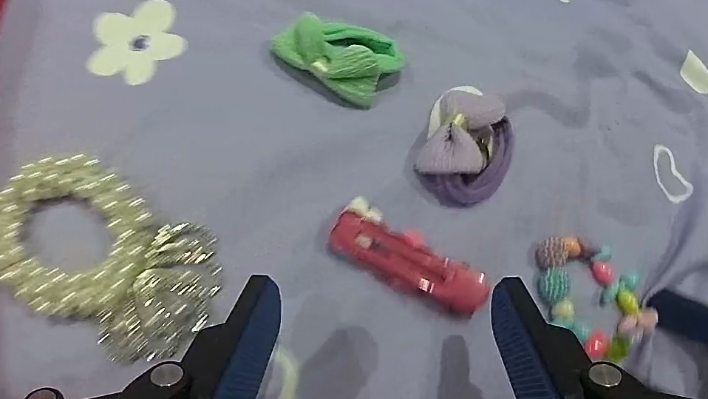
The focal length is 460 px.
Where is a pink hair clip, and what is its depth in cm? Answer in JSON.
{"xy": [406, 262], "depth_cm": 15.6}
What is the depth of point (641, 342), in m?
0.168
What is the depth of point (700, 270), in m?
0.195
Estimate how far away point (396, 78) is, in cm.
19.7
